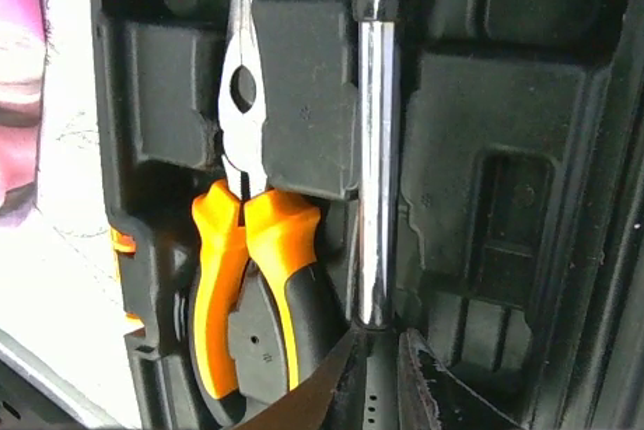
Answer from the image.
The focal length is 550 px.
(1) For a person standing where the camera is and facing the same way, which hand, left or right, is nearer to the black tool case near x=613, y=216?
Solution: Right
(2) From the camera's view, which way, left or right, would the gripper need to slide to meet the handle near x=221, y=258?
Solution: Left
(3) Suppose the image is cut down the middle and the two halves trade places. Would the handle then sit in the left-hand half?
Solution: No
